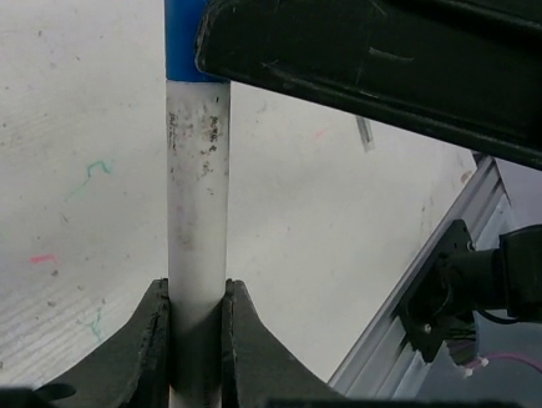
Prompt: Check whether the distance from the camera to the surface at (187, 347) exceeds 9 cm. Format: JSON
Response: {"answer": true}

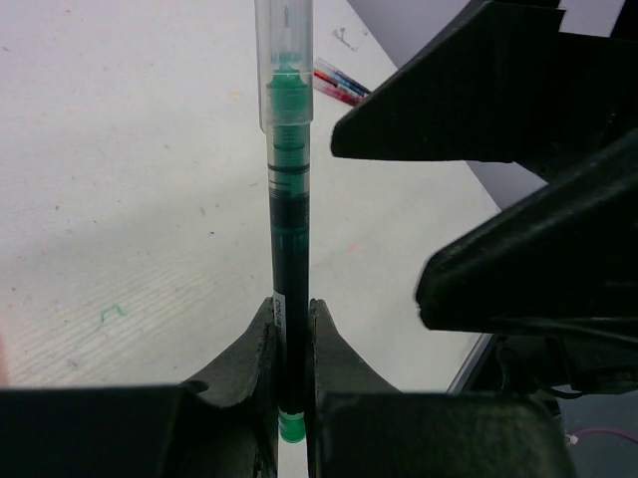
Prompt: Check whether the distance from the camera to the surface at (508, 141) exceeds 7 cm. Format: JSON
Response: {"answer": true}

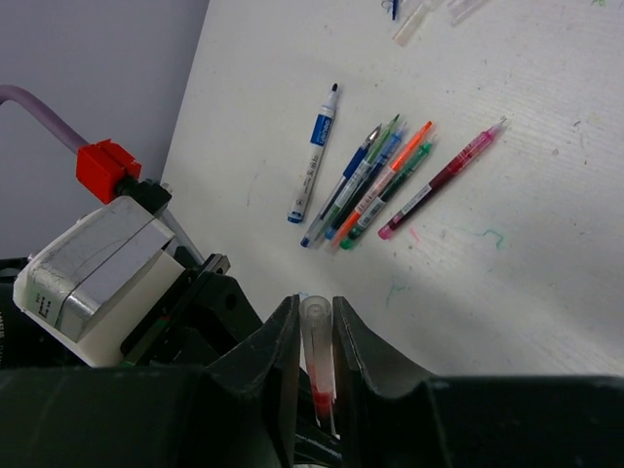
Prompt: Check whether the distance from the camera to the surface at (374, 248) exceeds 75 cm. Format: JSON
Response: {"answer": false}

